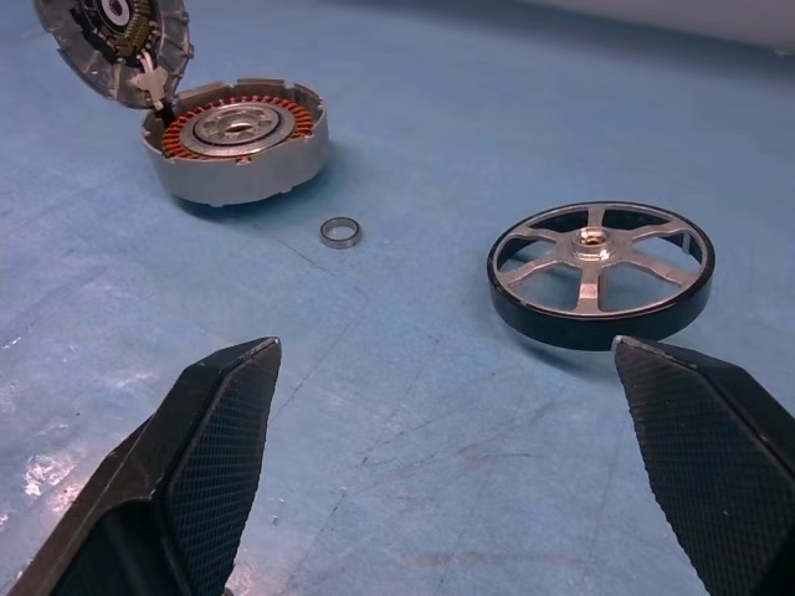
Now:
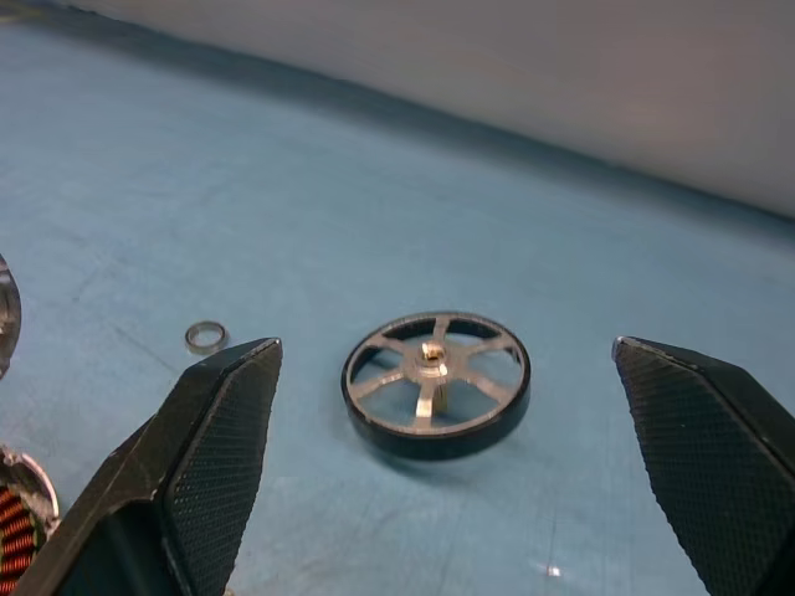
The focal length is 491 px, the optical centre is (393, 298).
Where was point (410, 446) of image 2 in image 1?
[574, 329]
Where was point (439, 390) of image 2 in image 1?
[603, 273]
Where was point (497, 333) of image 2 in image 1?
[665, 219]
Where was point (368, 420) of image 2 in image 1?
[523, 304]
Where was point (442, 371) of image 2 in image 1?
[605, 255]
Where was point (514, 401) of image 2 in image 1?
[698, 283]
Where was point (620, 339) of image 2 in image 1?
on the gripper
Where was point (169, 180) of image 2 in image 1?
hidden
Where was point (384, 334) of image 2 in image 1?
[530, 225]
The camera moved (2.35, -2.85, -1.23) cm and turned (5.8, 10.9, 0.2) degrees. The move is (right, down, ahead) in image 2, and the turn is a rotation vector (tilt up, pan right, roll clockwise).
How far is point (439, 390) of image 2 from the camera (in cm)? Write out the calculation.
Match in image 1: (603, 273)
Lens distortion: small
Without the rotation = (603, 273) rotated by (-5.8, -10.9, -0.2) degrees = (500, 322)
Shift in y = 322 − 390 = -68 px
Pixels from centre = 322 − 298 = 24 px
Depth = (focal length × move down − pixels from centre × move ahead) ÷ shift = (491 × (-2.85) − 24 × (-1.23)) ÷ (-68) = (-1399.35 − (-29.52)) ÷ (-68) = -1369.83 ÷ (-68) = 20.1 cm
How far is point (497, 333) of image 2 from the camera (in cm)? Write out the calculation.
Match in image 1: (665, 219)
Lens distortion: small
Without the rotation = (665, 219) rotated by (-5.8, -10.9, -0.2) degrees = (551, 273)
Shift in y = 273 − 333 = -60 px
Pixels from centre = 273 − 298 = -25 px
Depth = (focal length × move down − pixels from centre × move ahead) ÷ shift = (491 × (-2.85) − (-25) × (-1.23)) ÷ (-60) = (-1399.35 − 30.75) ÷ (-60) = -1430.1 ÷ (-60) = 23.8 cm
